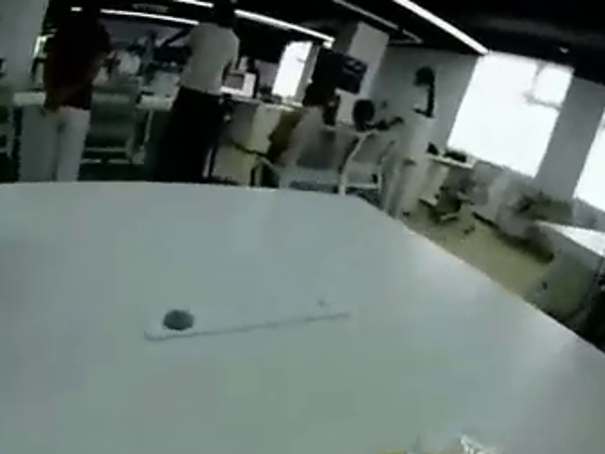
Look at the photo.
1. What's the distance from my viewpoint to the spot at <483, 372>? In metres, please.
0.45
2. Compute the norm of the vector from the spot at <510, 215> to the spot at <310, 263>. In metres, please.
4.55
3. What's the 3D distance the spot at <137, 98> to the spot at <586, 74>? In metres, please.
5.26
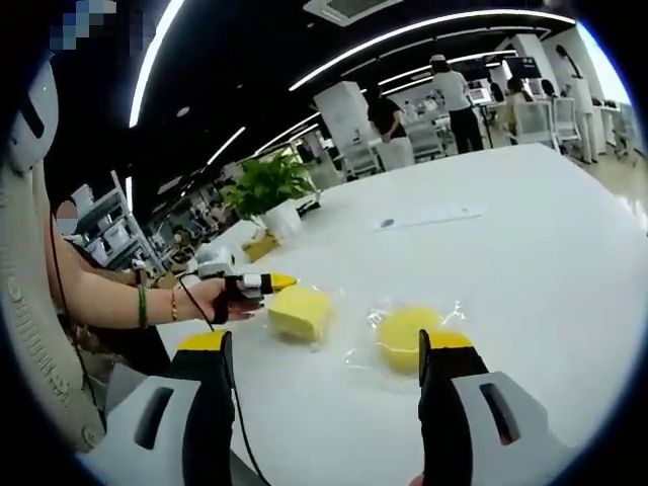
4. What's the distance from my viewpoint to the spot at <338, 322>? In metres, please.
0.33
5. Compute the norm of the vector from the spot at <337, 105> to the spot at <338, 322>. In metres, please.
5.60
6. What's the 3D distance the spot at <385, 236> to the spot at <293, 88>? In metres, please.
4.65
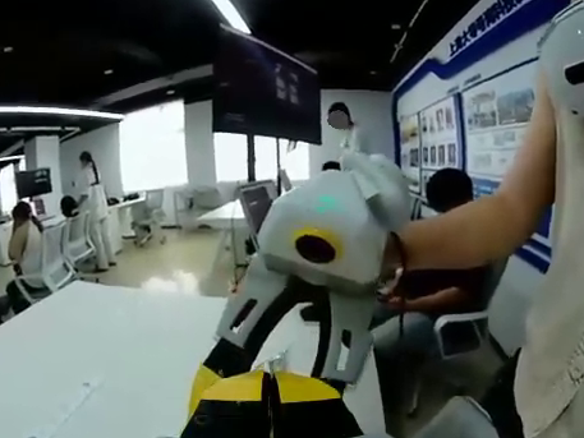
7. What's the distance from my viewpoint to the spot at <46, 299>? In metres, please.
0.71
8. Compute the norm of the vector from the spot at <488, 176> to the spot at <68, 308>. In metres, please.
2.59
9. What's the 3D distance the spot at <110, 279> to the spot at <279, 90>? In metres, please.
3.14
